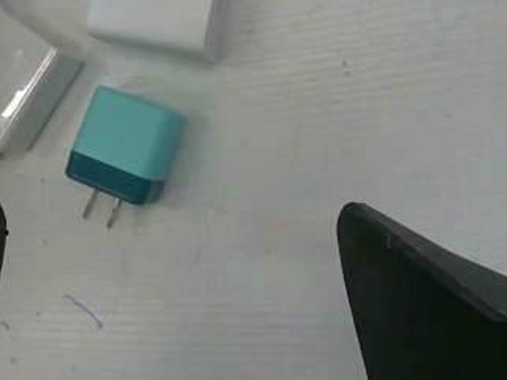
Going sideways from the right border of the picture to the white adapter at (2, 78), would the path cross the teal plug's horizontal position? yes
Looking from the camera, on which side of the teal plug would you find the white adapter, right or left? left
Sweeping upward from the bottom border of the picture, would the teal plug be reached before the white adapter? yes
